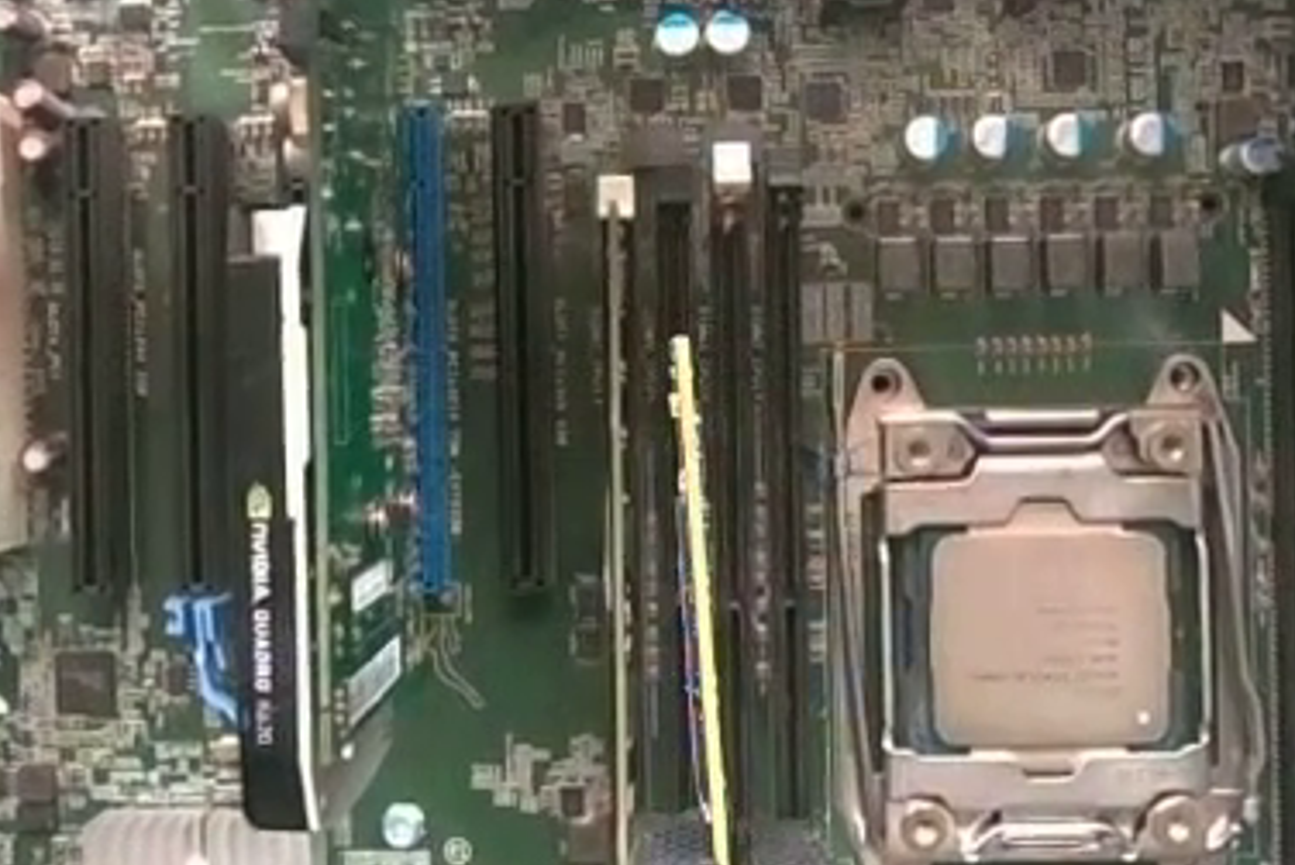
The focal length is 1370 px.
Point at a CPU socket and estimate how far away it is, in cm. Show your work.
Position in the image: (1045, 659)
Opposite edges: (1043, 413), (1048, 864)
Size in the image = sqrt((1048 - 1043)^2 + (864 - 413)^2) = 451 px
Actual size ≈ 8.4 cm
Depth = focal length * actual size / size in the image = 1370 * 8.4 / 451 = 25.5 cm
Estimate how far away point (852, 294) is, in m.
0.258
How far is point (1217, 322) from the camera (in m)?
0.256
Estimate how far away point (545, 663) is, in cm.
26.0
